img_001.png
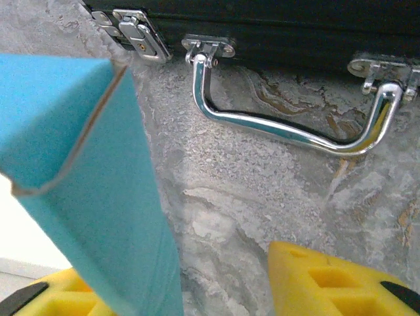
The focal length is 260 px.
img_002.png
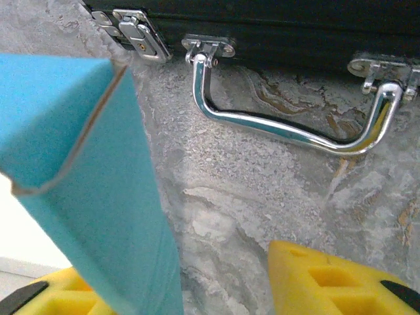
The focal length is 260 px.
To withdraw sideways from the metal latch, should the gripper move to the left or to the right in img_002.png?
right
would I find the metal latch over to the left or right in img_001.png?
left
